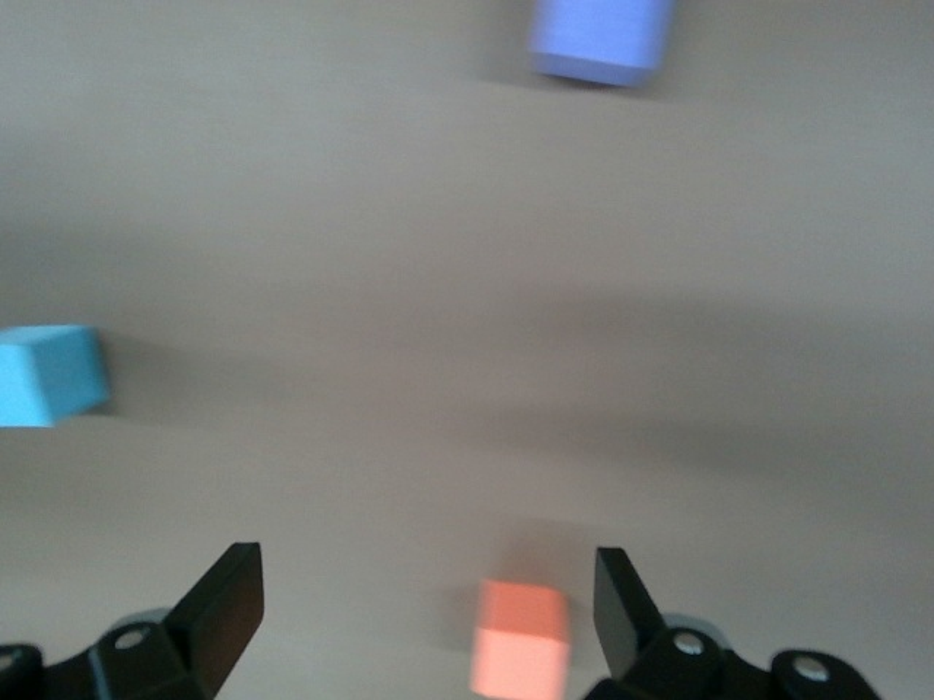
Q: From the camera's viewpoint, should the blue block at <53, 379> be moved left or right to close the sideways gap to the orange block at <520, 640>? Format: JSON
A: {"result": "right"}
Q: If a cloth were dragged sideways across the view toward the right, which would be the final one it met, the orange block at <520, 640> or the blue block at <53, 379>? Format: JSON
A: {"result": "the orange block"}
